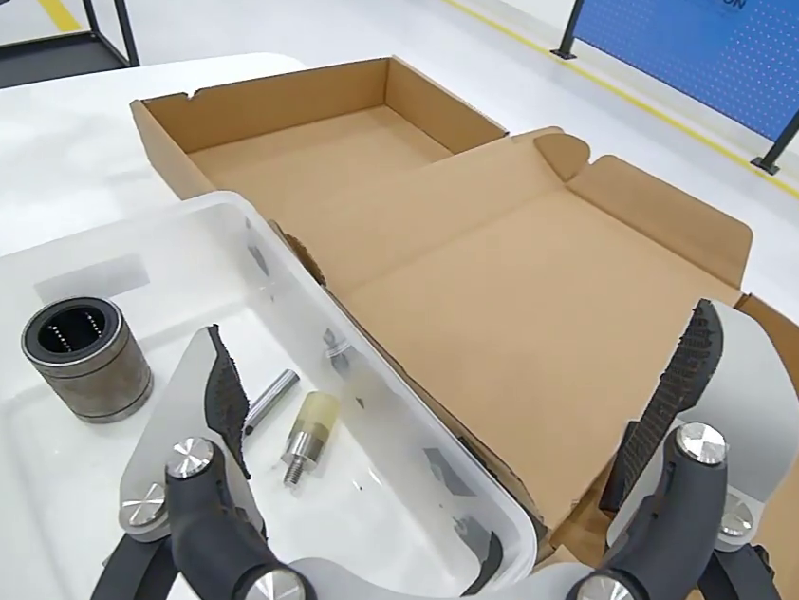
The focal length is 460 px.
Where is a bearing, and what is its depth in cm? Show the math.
Pixel: (86, 357)
Opposite edges: (50, 305), (134, 410)
Size in pixels = √((134 - 50)² + (410 - 305)²) = 134 px
True size ≈ 8.1 cm
Depth = focal length · true size / size in pixels = 460 · 8.1 / 134 = 27.8 cm
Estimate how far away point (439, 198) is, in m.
0.414
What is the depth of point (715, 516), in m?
0.072
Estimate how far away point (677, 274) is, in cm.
41.1
